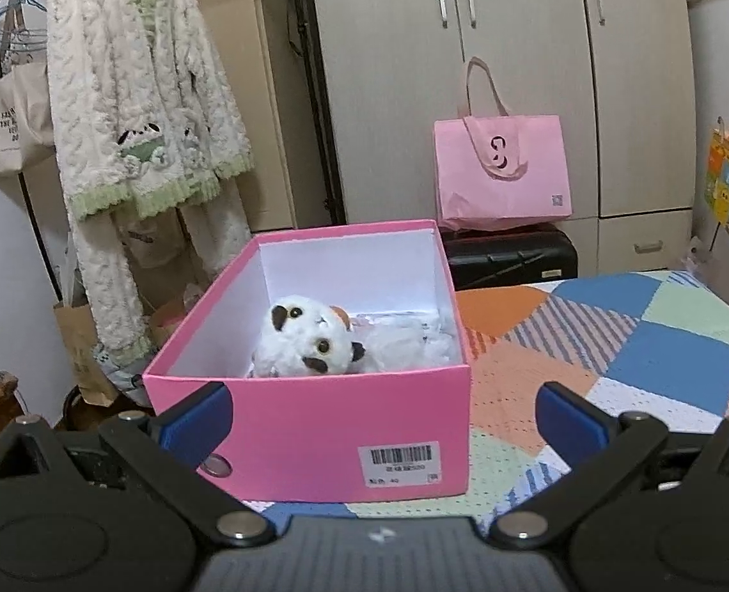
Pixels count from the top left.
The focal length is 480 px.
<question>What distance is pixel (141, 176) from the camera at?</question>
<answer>90.4 centimetres.</answer>
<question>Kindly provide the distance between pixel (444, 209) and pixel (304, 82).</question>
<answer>66.3 centimetres.</answer>
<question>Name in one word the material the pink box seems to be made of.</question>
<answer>Cardboard</answer>
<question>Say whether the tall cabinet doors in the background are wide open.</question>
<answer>No, they're closed.</answer>
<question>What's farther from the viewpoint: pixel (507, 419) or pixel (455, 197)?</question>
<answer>Pixel (455, 197).</answer>
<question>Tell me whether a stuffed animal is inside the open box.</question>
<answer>Yes, it is.</answer>
